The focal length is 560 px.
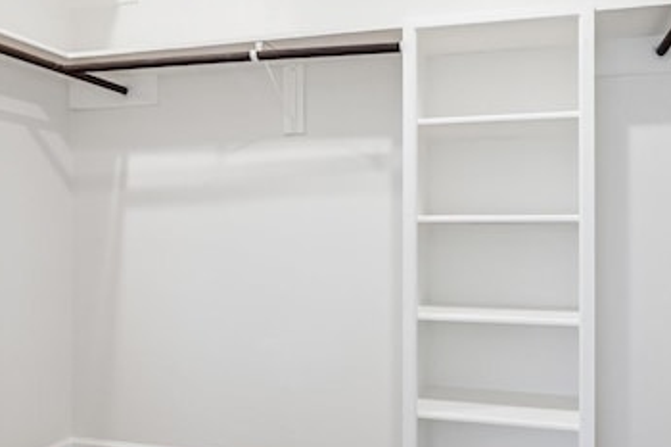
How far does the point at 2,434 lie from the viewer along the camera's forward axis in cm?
261

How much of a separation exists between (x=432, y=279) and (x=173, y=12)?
66.7 inches

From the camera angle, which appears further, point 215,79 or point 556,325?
point 215,79

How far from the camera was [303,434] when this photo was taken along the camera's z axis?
2482 millimetres

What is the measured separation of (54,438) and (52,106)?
60.9 inches

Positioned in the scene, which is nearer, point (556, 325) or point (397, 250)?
point (556, 325)

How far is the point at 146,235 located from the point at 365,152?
1.13 m

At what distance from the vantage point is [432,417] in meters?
1.92

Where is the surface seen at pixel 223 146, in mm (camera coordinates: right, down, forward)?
(-485, -343, 2646)

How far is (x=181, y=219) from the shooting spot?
272cm

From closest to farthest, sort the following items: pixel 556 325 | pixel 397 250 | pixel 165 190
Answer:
1. pixel 556 325
2. pixel 397 250
3. pixel 165 190

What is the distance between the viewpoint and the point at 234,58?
2289 mm

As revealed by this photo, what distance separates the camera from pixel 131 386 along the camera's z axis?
9.21 feet

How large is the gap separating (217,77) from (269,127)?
1.14ft

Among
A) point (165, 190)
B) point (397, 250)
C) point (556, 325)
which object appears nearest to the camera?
point (556, 325)

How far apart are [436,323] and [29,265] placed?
1.82 metres

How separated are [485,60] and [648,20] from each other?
0.60m

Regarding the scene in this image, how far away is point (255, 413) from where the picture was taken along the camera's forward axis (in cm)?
257

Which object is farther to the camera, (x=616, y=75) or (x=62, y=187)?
(x=62, y=187)

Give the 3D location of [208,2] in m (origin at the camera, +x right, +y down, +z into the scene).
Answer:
(-0.55, -0.98, 2.66)

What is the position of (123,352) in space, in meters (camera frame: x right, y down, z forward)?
(-0.97, 0.61, 2.83)

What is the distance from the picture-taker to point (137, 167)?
2.81m

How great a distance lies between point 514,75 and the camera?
2136 millimetres
